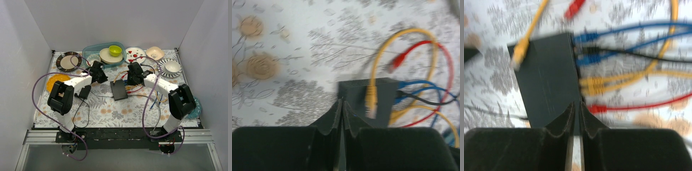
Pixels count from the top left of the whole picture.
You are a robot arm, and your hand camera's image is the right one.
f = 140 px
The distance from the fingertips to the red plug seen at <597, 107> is 8 centimetres.
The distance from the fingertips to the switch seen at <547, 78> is 8 centimetres.
